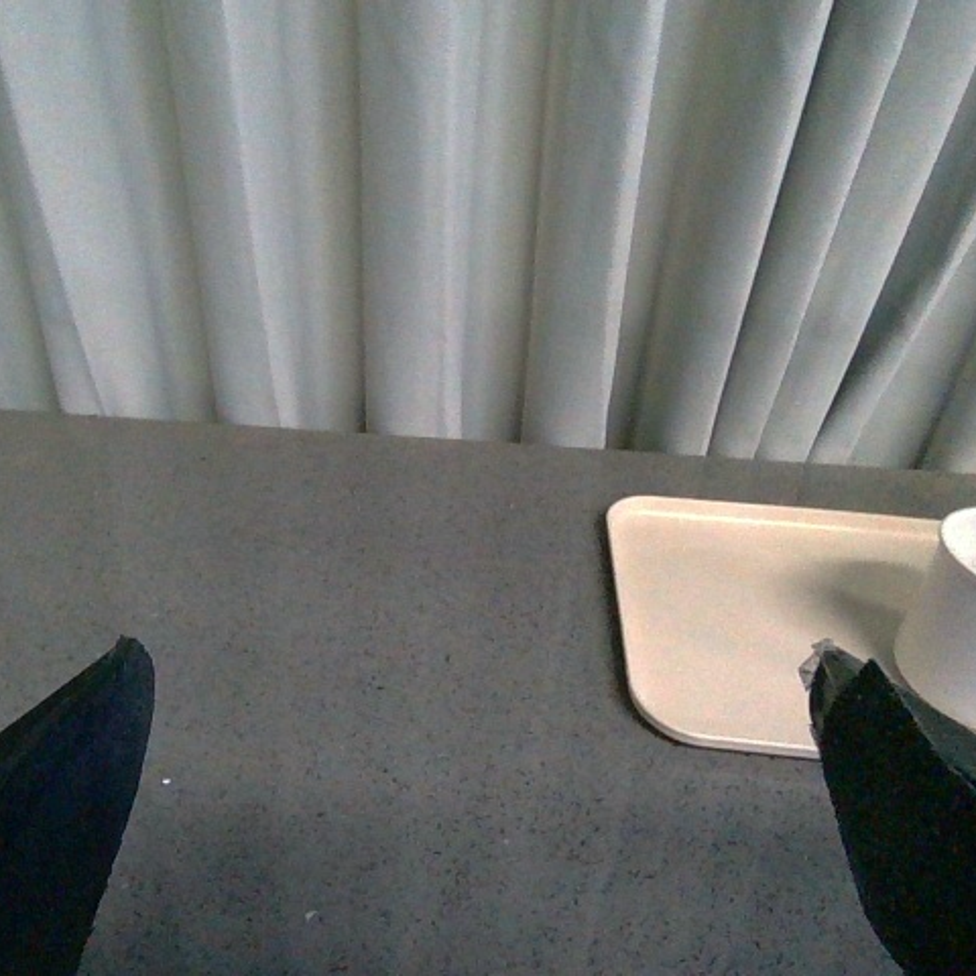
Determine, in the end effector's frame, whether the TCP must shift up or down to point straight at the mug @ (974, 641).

Down.

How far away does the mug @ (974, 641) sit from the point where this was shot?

Around 37.0 centimeters.

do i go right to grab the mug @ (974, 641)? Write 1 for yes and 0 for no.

1

